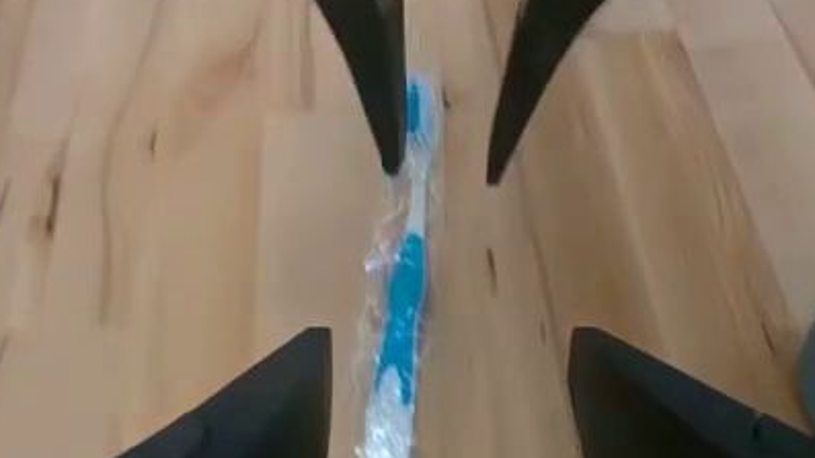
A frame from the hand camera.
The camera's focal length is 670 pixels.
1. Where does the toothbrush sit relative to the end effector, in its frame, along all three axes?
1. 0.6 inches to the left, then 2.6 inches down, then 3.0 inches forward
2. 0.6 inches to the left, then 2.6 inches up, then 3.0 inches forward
1
